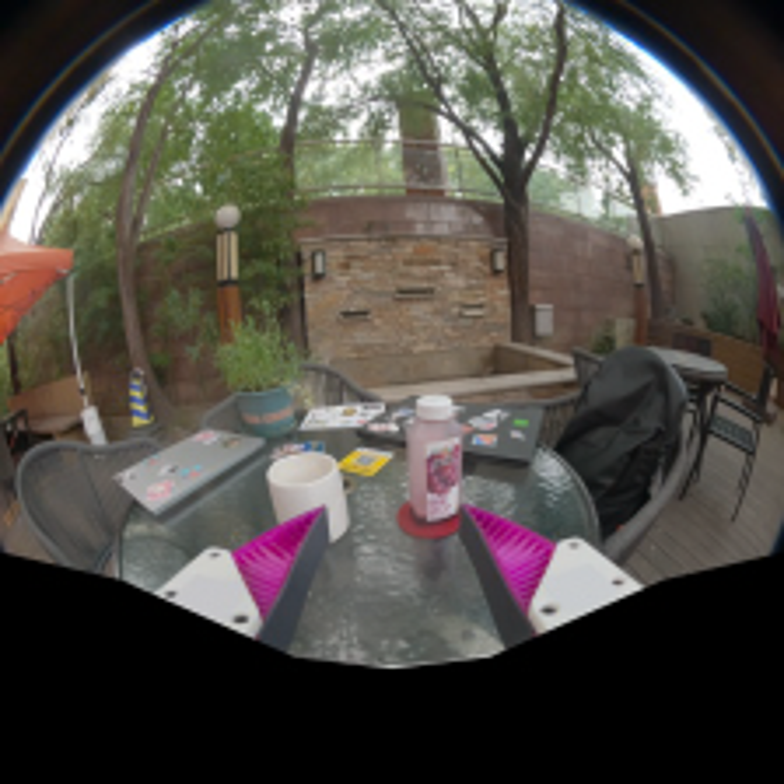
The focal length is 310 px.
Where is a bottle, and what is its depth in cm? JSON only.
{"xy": [435, 439], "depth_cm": 34.7}
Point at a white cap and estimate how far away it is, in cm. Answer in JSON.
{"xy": [432, 407], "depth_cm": 34.7}
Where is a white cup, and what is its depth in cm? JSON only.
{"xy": [295, 488], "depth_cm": 30.6}
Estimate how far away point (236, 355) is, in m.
0.617
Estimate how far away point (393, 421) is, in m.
0.662
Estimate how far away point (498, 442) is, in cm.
52.6
